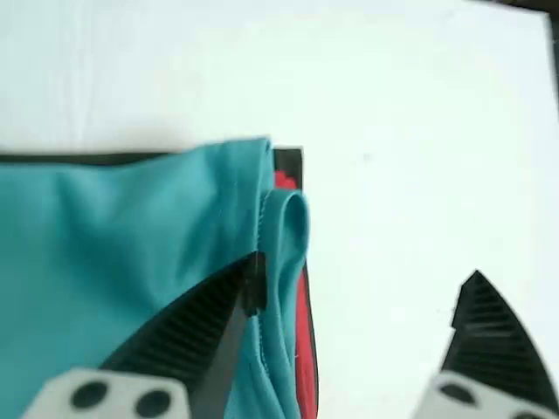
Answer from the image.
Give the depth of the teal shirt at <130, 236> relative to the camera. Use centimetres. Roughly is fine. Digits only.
17
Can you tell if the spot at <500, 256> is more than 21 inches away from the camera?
Nope.
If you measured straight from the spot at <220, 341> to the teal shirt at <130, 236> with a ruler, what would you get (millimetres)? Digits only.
94
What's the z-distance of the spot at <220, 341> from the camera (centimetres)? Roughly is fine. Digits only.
9
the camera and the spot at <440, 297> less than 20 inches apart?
Yep.
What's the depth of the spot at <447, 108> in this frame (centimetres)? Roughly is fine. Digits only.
29
